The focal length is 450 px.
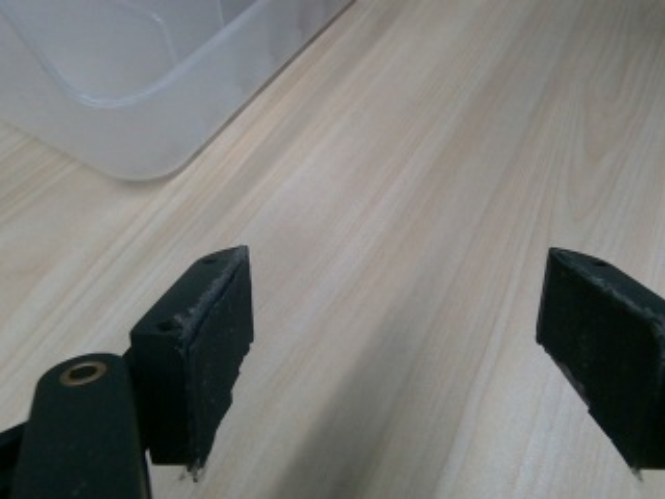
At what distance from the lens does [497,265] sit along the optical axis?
0.183m

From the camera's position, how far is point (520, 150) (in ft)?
0.714

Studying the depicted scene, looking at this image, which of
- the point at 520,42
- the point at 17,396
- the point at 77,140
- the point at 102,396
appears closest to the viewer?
the point at 102,396

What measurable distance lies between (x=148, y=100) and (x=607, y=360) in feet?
0.485

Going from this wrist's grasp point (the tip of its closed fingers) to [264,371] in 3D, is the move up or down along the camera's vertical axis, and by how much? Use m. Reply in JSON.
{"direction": "down", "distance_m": 0.034}

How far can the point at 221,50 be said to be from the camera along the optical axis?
0.167 m

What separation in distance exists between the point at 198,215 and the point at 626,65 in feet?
0.858

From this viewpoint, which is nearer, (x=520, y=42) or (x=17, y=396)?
(x=17, y=396)

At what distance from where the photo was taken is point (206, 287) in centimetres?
8.1

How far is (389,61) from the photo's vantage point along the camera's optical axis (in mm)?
246

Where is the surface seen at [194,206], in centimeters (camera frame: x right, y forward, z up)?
(-5.6, 18.9, 1.7)

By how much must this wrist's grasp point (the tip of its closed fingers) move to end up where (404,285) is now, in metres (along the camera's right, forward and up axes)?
(0.012, 0.063, -0.007)

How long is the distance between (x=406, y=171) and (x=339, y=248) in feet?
0.172

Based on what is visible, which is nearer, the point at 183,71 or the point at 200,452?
the point at 200,452

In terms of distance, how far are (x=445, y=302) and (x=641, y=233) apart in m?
0.103

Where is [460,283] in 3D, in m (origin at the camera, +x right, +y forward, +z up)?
(0.051, 0.178, -0.014)

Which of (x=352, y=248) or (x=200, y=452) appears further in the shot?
(x=352, y=248)

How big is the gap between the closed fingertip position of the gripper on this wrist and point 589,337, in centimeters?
4.6

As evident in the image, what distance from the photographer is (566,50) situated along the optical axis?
0.263 m

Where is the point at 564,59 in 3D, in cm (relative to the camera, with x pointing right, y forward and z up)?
(13.8, 25.9, 11.3)

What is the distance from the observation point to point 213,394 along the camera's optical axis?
7.8 centimetres

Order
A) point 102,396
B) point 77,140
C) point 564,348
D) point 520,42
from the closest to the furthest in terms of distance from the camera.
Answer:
point 102,396 < point 564,348 < point 77,140 < point 520,42

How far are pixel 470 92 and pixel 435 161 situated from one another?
5.6 cm

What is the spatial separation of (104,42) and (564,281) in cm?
24.2

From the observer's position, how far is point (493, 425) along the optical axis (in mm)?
150

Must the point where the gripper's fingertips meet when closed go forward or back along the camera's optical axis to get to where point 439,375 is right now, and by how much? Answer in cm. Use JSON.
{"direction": "forward", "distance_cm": 4.6}

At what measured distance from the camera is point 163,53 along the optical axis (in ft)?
0.763
